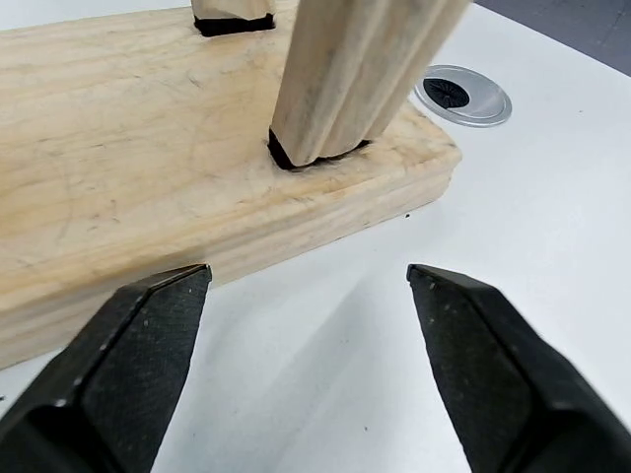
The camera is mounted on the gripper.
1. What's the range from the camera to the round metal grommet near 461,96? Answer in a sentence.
From the viewpoint of this photo, the round metal grommet near 461,96 is 20.1 centimeters away.
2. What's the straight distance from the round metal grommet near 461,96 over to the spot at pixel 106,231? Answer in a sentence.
The vector from the round metal grommet near 461,96 to the spot at pixel 106,231 has a length of 22.0 centimeters.
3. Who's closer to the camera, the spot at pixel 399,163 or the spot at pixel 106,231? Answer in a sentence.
Out of the spot at pixel 399,163 and the spot at pixel 106,231, closest to the camera is the spot at pixel 106,231.
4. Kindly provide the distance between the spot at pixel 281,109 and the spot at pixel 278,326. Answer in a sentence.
A string stretched from the spot at pixel 281,109 to the spot at pixel 278,326 would measure 7.7 centimeters.
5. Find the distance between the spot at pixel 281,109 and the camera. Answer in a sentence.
The spot at pixel 281,109 appears at a camera distance of 10.4 centimeters.
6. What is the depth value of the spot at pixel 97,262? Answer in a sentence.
Measured from the camera, the spot at pixel 97,262 is 8.6 centimeters away.
